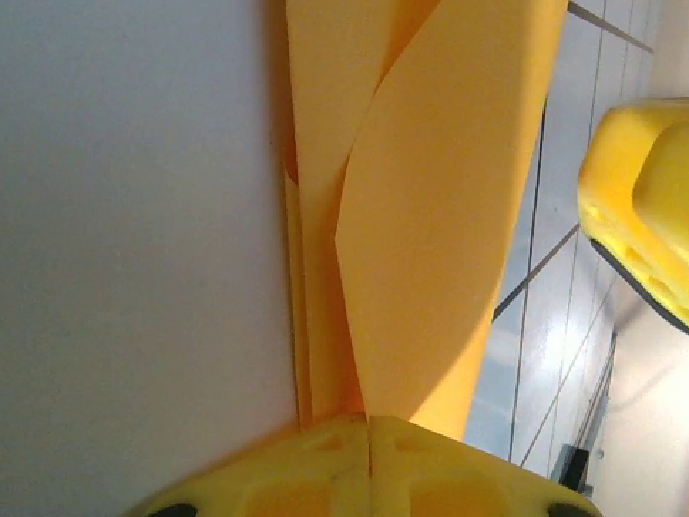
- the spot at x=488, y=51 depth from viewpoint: 13 centimetres
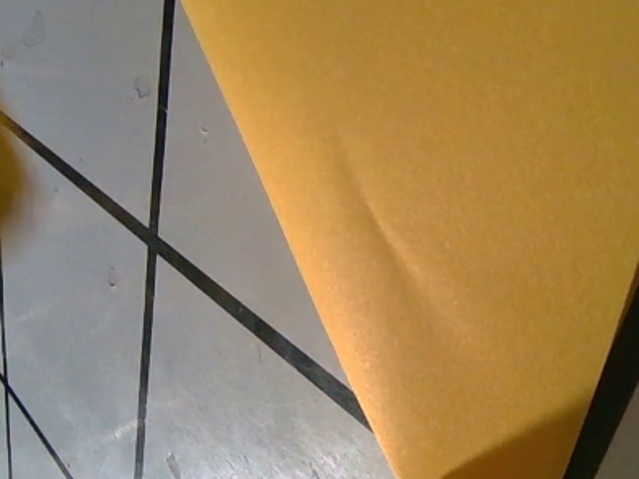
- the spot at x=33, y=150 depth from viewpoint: 19 centimetres
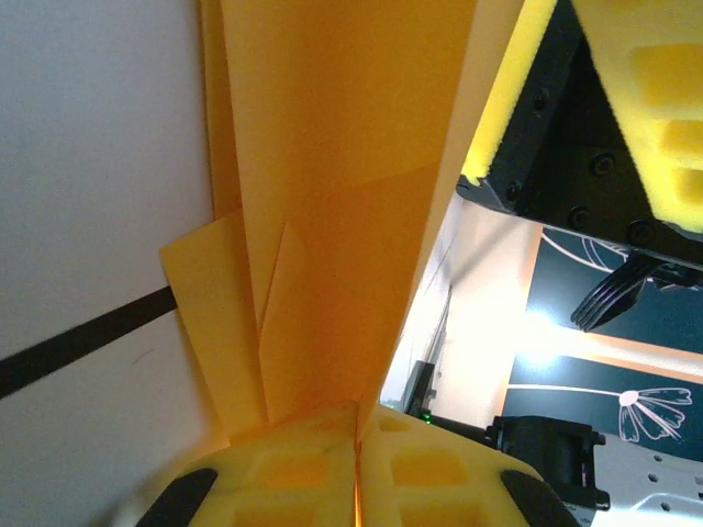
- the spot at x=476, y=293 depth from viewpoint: 66 centimetres
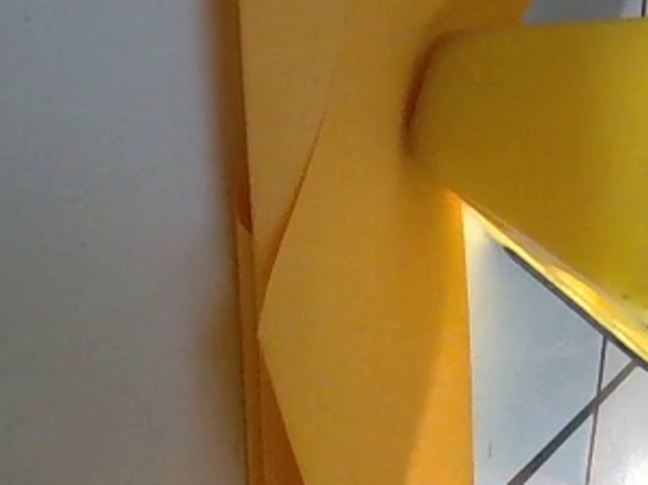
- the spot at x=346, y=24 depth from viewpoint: 9 centimetres
